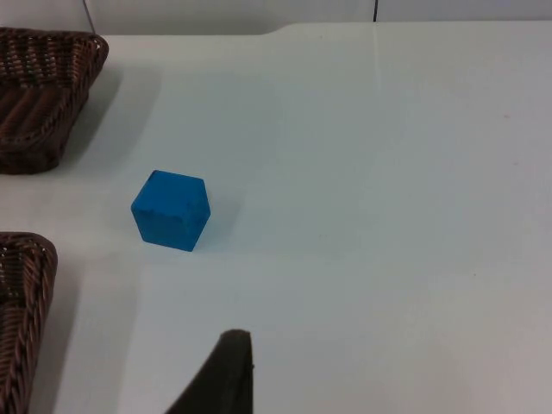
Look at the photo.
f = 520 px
Question: How far do you reckon the blue cube at (171, 210) is from point (275, 391)? Answer in a sentence.
Answer: The distance separating the blue cube at (171, 210) and point (275, 391) is roughly 6.8 in.

Question: Which lies at a shorter distance from the camera: the blue cube at (171, 210) or point (396, 149)? Answer in a sentence.
Answer: Between point (396, 149) and the blue cube at (171, 210), the nearer to the camera turns out to be the blue cube at (171, 210).

Question: distance from point (94, 73) to point (109, 386)? Answer in a sentence.
Answer: The 3D distance between point (94, 73) and point (109, 386) comes to 13.1 in.

